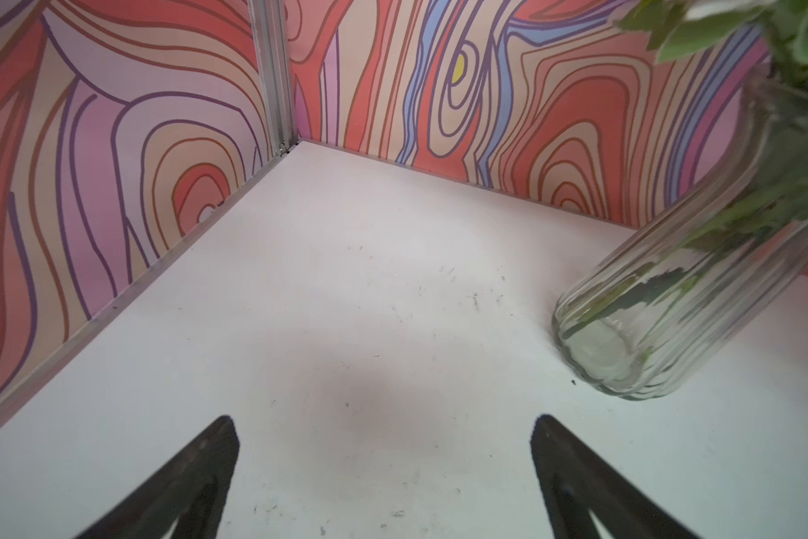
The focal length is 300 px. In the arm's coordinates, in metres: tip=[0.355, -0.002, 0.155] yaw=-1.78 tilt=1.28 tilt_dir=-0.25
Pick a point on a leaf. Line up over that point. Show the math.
Leaf: pixel (694, 35)
Spot straight below the gripper: (352, 519)
Error right in the image ~ 0.099 m
Error up in the image ~ 0.097 m
Image right, in the arm's axes = (cos(yaw), sin(yaw)) = (cos(-1.78), sin(-1.78)) = (-0.208, -0.978)
Image up, in the arm's axes = (-sin(yaw), cos(yaw)) = (0.978, -0.208)
Move = error right * image right + error up * image up = 0.099 * (-0.208, -0.978) + 0.097 * (0.978, -0.208) = (0.074, -0.117) m
Target = tip + move = (0.355, -0.002) + (0.074, -0.117) = (0.429, -0.119) m
Length of the move = sqrt(0.074**2 + (-0.117)**2) = 0.138 m
Already lined up (within 0.02 m)? 0.138 >= 0.02, so no
